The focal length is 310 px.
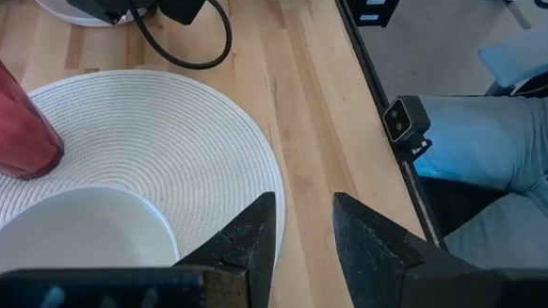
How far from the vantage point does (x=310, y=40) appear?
47.1 centimetres

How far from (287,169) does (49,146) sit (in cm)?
25.5

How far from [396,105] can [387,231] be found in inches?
12.97

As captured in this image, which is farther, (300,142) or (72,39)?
(72,39)

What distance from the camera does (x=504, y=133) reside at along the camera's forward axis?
1.484 feet

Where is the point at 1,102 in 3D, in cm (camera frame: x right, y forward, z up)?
(-21.9, 24.4, 4.2)

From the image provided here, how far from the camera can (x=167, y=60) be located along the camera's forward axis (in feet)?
1.384

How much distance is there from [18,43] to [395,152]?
520 millimetres

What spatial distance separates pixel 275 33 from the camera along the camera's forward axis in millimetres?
471

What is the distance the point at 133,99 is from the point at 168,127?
63 millimetres

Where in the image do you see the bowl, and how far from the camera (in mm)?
(77, 229), 302 mm

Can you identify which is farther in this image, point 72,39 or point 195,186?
point 72,39

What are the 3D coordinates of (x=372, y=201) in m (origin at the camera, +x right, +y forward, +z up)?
(0.115, 0.355, -0.055)

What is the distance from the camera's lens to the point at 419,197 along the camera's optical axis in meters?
0.362

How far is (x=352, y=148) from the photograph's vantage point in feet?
1.270

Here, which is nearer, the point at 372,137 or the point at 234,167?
the point at 234,167

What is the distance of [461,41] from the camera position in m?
1.753

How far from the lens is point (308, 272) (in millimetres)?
311
